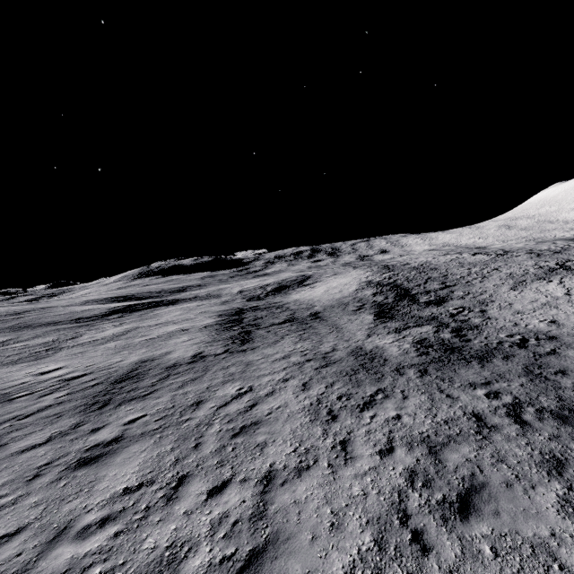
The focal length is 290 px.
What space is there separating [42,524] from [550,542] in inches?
374

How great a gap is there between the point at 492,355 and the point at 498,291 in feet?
59.5

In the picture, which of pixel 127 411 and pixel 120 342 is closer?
pixel 127 411

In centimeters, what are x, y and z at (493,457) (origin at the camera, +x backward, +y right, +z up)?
(-668, 481, -398)

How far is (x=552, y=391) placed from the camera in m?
9.54

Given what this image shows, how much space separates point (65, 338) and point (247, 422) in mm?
24697

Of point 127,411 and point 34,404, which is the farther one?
point 34,404

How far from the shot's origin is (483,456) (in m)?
6.73

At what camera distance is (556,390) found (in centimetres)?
958

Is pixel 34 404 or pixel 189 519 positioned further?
pixel 34 404

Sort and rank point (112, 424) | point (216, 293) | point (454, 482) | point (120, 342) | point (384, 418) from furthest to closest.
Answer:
point (216, 293) → point (120, 342) → point (112, 424) → point (384, 418) → point (454, 482)

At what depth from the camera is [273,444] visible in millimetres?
7949

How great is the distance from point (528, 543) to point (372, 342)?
1245 centimetres

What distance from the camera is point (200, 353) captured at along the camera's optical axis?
17.2m

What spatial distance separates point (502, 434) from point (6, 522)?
11734mm

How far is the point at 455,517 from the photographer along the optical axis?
5.25 metres

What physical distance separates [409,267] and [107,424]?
1852 inches

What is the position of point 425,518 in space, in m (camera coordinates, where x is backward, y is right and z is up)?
(-5.29, 2.55, -4.27)

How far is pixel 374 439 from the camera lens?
772 centimetres

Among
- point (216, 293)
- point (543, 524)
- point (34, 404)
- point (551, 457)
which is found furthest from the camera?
point (216, 293)

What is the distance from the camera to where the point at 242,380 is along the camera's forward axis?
41.5 ft

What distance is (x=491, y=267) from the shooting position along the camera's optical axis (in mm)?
38469

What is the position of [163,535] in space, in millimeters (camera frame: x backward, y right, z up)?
(-5430, -2333, -4709)
